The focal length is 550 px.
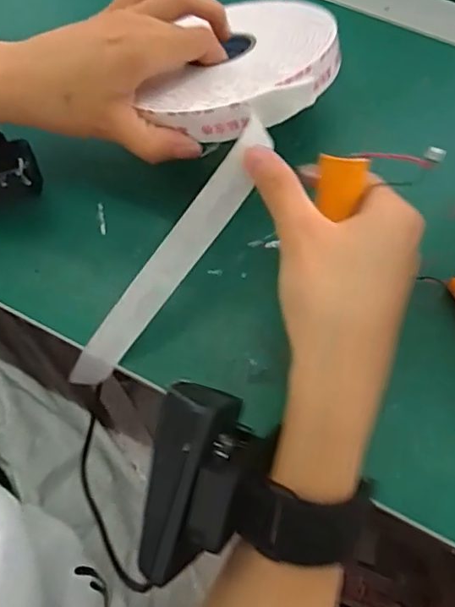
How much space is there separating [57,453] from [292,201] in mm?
268

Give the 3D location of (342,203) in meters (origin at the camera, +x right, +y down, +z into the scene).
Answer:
(0.054, -0.050, 0.254)

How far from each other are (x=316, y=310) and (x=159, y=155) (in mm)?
124

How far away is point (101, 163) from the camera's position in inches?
13.59

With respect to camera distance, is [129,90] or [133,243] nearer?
[129,90]

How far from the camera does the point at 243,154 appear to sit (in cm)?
24.8

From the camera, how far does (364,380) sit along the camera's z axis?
21.7 cm

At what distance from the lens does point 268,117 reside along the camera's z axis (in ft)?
0.872

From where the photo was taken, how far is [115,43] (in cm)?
26.1

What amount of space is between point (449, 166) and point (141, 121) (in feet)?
0.640

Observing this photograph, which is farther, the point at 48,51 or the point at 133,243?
the point at 133,243

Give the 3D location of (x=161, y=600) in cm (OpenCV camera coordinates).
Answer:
(-4.4, 20.1, 43.0)

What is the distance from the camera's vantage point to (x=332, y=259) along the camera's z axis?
0.221 m

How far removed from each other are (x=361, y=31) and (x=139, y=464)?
0.371 m

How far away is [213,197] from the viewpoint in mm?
261

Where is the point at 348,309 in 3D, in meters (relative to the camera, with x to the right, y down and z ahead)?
(0.047, 0.000, 0.215)

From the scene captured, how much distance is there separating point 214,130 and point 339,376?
5.40 inches

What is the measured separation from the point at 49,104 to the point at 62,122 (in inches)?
0.42

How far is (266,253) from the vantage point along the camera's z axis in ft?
1.079

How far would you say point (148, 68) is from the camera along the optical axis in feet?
0.867

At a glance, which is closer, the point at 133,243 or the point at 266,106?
the point at 266,106
